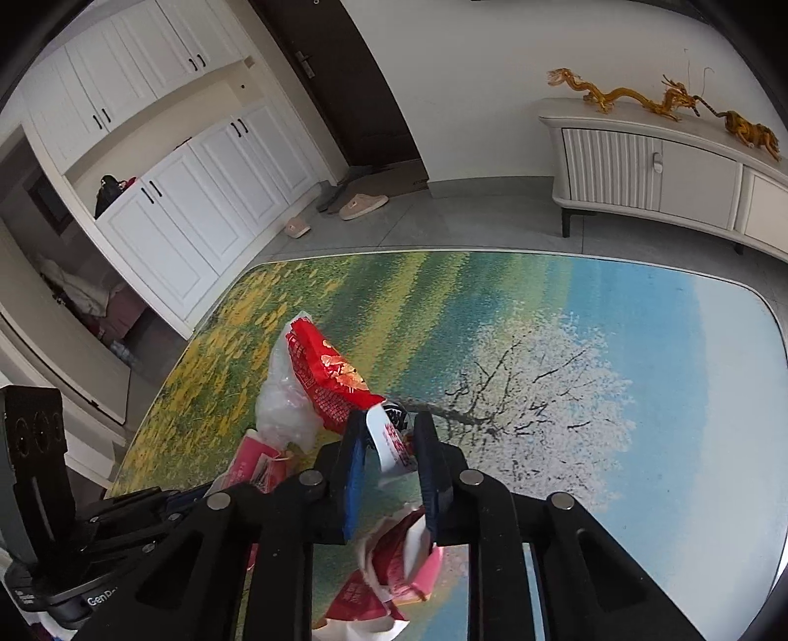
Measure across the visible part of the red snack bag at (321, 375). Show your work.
Real size ≈ 2.6 cm
Endpoints: (305, 391), (342, 357)
Size in pixels = sqrt((342 - 305)^2 + (391 - 357)^2) = 50 px
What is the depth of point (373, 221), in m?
1.387
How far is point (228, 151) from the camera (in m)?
1.411
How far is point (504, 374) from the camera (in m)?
0.145
